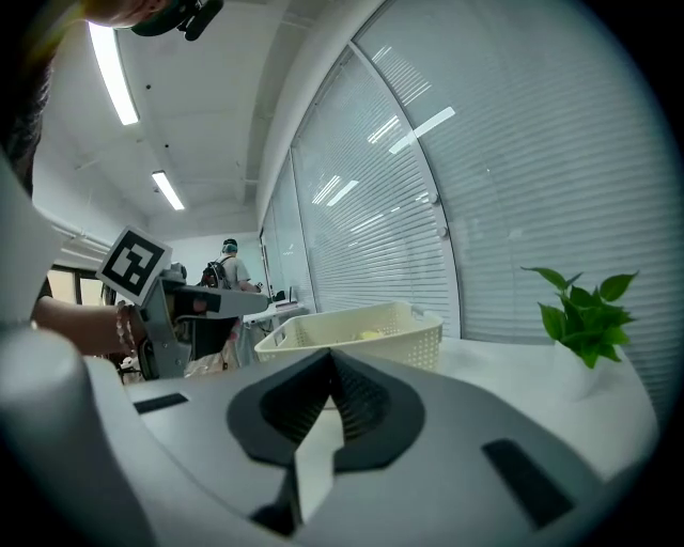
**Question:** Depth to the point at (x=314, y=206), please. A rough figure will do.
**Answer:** 114 centimeters

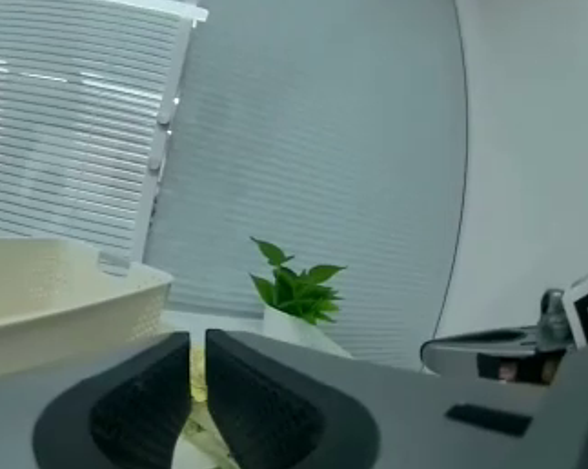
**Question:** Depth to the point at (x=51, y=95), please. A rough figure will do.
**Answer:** 41 centimeters

